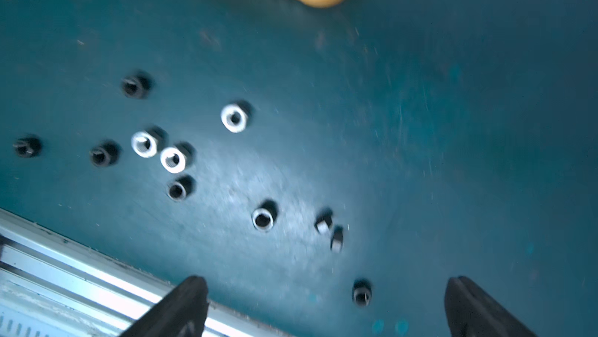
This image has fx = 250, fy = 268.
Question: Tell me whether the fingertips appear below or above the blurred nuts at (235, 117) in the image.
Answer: In the image, the fingertips are below the blurred nuts at (235, 117).

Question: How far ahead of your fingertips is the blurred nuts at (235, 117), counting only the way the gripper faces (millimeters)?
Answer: Estimated 186 mm.

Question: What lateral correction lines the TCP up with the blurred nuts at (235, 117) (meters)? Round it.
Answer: It comes to 0.09 m to the left.

